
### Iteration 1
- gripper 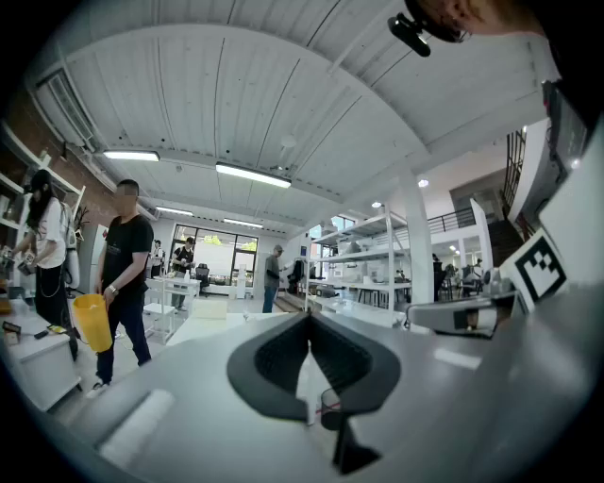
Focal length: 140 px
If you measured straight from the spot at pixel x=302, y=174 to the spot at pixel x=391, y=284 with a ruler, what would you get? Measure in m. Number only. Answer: 2.26
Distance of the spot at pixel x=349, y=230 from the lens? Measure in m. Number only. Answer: 2.20
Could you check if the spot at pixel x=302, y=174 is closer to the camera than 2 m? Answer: no

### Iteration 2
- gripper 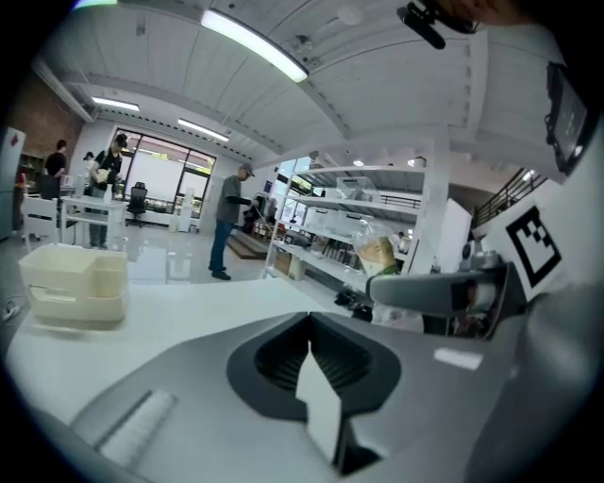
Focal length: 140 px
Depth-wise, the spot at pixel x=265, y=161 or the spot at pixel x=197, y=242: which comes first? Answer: spot at pixel x=197, y=242
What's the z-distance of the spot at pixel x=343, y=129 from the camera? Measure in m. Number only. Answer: 1.98
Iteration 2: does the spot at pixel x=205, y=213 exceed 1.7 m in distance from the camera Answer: yes
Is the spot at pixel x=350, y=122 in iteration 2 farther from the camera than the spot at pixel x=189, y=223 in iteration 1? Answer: no
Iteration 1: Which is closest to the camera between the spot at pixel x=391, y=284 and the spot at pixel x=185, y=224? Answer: spot at pixel x=391, y=284
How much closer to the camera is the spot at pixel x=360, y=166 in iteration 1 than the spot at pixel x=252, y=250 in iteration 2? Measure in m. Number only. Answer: 1.12
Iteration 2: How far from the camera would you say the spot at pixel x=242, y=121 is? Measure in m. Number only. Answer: 2.34
